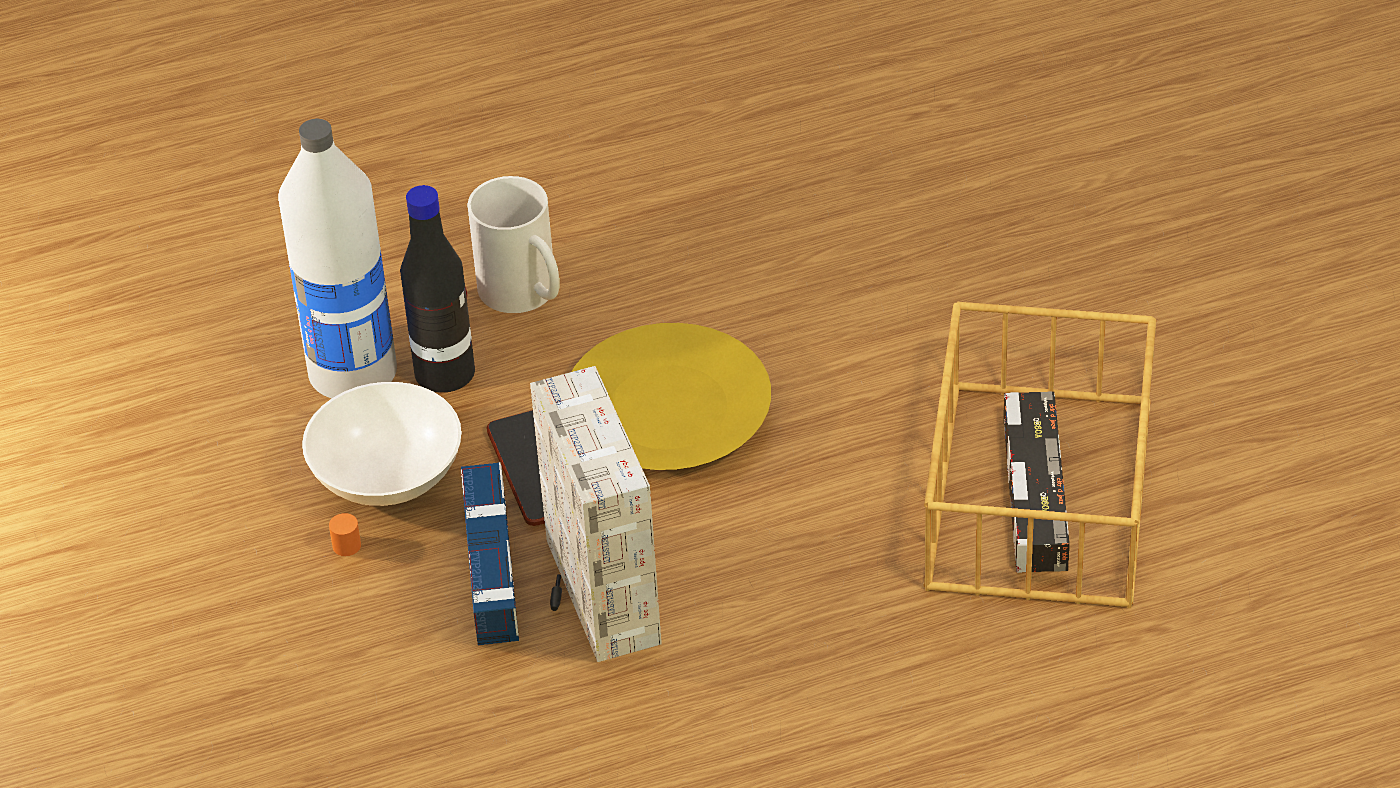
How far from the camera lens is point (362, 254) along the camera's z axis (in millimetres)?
3270

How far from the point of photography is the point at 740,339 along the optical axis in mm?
3427

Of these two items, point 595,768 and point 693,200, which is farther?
point 693,200

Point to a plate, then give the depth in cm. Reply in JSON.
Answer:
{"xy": [682, 391], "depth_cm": 337.3}

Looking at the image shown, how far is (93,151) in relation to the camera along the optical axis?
366.9 cm

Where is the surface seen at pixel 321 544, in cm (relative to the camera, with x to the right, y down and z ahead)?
(-35.5, 14.1, 325.4)

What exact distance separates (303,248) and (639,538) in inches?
18.30

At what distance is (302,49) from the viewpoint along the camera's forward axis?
3.776 metres

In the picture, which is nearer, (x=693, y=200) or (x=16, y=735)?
(x=16, y=735)

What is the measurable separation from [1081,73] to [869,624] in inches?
31.92

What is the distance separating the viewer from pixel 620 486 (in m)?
3.001

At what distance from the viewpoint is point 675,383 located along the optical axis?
3.381m

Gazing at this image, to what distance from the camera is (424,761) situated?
306.4cm

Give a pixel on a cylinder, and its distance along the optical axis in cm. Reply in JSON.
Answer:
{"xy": [345, 534], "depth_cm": 322.1}

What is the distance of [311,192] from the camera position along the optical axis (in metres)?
3.216

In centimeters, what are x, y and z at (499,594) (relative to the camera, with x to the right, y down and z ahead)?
(-18.2, 18.2, 313.8)

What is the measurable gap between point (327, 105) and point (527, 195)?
1.179 feet

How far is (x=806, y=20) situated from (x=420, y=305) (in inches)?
26.92

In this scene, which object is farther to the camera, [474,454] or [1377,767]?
[474,454]
